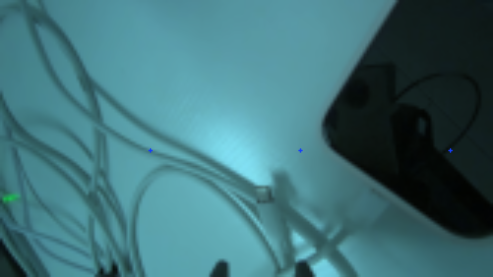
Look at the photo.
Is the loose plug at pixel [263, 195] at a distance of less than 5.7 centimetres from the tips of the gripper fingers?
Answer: Yes
